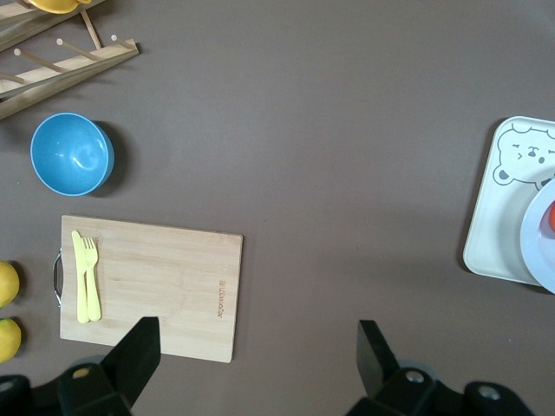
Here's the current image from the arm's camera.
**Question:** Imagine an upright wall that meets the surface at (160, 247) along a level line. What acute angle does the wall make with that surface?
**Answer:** around 89°

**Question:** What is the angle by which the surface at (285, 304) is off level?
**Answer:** around 0°

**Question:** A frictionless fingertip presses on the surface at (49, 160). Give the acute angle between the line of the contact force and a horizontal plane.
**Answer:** around 39°

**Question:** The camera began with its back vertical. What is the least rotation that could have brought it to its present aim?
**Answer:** around 83°

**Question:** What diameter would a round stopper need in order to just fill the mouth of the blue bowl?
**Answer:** around 4.8 in

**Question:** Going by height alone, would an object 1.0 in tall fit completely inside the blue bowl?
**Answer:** yes

